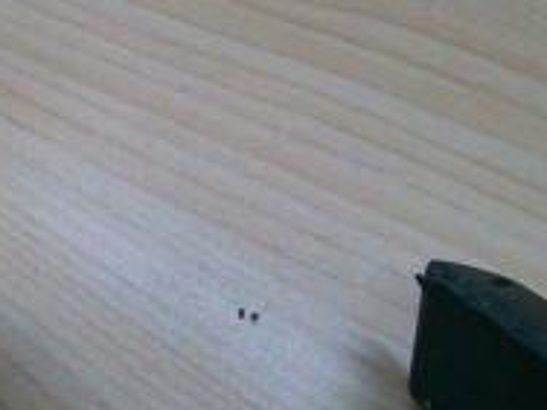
From the camera's point of view, is the spot at (245, 338) or the spot at (237, 45) farther away? The spot at (237, 45)
From where this photo was taken, how far away is the spot at (33, 353)? Give it in centimeters. Write numbers in words. Ten centimetres
Is the spot at (382, 335) more remote from the camera than the spot at (327, 33)? No
